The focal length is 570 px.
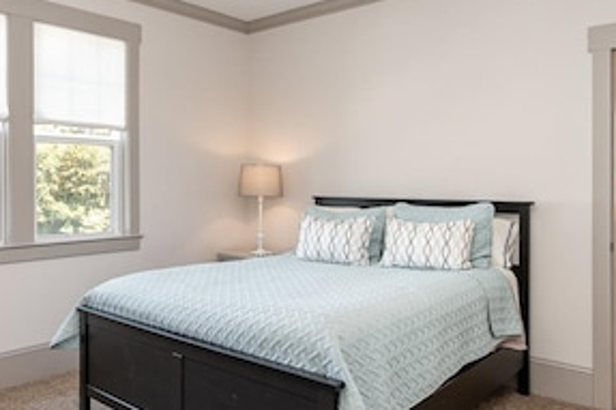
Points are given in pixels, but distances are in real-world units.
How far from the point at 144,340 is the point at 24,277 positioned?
1.45 meters

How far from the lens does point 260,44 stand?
511cm

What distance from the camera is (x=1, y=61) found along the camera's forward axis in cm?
342

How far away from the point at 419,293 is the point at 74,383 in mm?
2325

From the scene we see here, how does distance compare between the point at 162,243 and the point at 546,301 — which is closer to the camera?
the point at 546,301

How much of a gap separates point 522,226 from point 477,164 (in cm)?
51

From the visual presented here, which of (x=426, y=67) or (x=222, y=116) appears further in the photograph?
(x=222, y=116)

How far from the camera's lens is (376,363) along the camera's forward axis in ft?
7.28

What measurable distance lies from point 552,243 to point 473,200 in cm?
55

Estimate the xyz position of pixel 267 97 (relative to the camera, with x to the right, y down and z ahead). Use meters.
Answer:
(-0.39, -0.97, 5.08)

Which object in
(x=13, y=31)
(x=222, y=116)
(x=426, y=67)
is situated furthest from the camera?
(x=222, y=116)

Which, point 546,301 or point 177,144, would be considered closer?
point 546,301

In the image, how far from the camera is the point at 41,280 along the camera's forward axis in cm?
370

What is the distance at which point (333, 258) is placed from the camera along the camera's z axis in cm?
377

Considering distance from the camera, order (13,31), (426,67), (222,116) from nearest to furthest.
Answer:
(13,31) < (426,67) < (222,116)

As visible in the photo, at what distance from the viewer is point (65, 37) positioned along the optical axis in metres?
3.78

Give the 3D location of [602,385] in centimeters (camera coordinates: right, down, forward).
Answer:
(166, 102, 350)

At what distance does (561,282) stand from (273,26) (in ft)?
9.97

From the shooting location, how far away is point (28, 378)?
3626 millimetres

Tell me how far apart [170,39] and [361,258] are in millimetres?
2323

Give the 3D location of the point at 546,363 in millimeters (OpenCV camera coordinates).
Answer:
(1431, 962, 3702)

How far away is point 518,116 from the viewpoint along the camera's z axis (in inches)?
148

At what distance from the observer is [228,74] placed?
4995 mm
